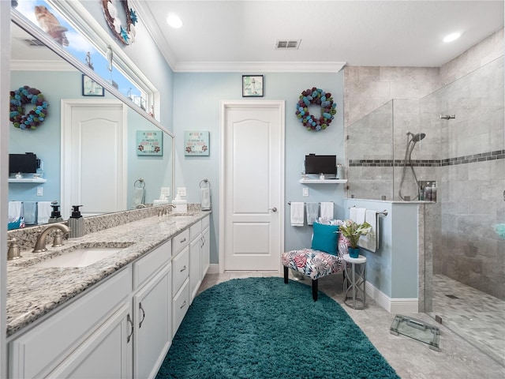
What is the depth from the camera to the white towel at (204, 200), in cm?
305.3
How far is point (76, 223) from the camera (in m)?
1.356
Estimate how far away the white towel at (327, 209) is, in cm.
301.2
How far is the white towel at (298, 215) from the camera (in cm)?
303.7
